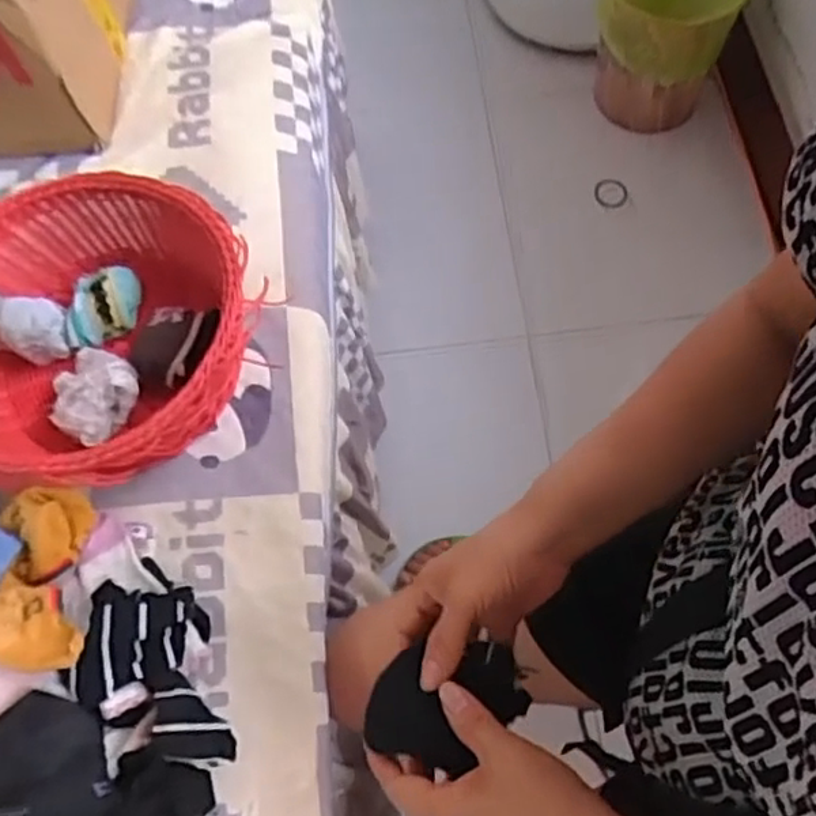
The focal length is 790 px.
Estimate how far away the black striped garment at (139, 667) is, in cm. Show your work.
Opposite edges: (156, 569), (156, 753)
Physical size ≈ 13.3 cm
Size in pixels = 753 − 569 = 184 px
Distance = focal length × physical size ÷ size in pixels = 790 × 13.3 ÷ 184 = 57.1 cm
